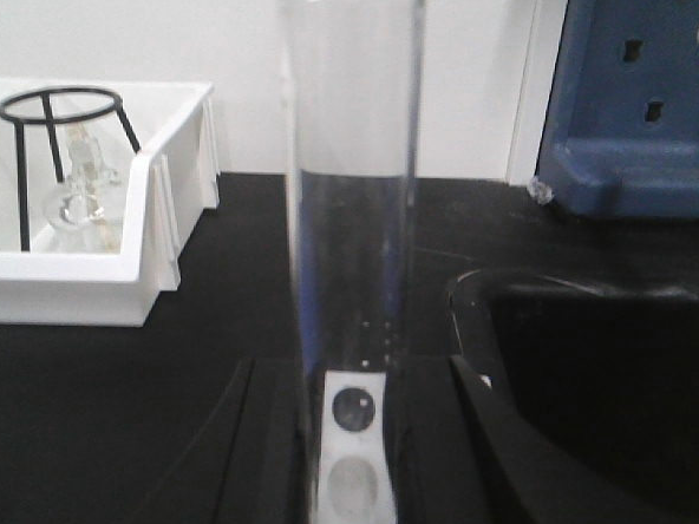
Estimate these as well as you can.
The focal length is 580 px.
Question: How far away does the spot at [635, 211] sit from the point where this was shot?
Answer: 20.0 inches

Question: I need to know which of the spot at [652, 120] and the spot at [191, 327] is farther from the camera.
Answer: the spot at [652, 120]

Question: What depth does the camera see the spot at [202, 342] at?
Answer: 15.4 inches

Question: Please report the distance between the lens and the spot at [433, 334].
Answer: 15.7 inches

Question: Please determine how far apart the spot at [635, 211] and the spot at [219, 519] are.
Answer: 20.3 inches

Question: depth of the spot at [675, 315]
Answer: 17.1 inches

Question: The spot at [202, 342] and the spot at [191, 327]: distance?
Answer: 0.7 inches

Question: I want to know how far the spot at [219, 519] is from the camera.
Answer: 2.8 inches

